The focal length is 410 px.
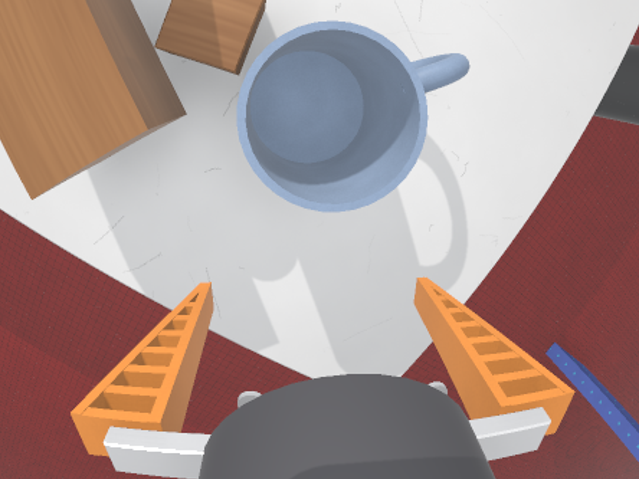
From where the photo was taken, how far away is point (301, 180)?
0.565 ft

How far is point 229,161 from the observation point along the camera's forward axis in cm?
21.5

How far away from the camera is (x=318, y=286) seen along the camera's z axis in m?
0.250

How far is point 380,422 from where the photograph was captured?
55 mm

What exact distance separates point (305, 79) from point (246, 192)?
0.227ft

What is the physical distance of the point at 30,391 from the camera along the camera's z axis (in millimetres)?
940

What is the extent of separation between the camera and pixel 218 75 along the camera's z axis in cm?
19.7

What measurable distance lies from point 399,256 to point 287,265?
6.9 centimetres

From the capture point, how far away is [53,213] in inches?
8.18

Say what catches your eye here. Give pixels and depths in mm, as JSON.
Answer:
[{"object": "block", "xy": [212, 20], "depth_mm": 153}, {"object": "mug", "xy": [337, 114], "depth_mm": 210}]

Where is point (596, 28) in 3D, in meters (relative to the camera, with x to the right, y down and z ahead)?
(0.195, -0.144, 0.213)

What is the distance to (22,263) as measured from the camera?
0.805 metres

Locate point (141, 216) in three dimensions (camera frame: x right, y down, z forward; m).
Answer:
(-0.101, -0.013, 0.218)
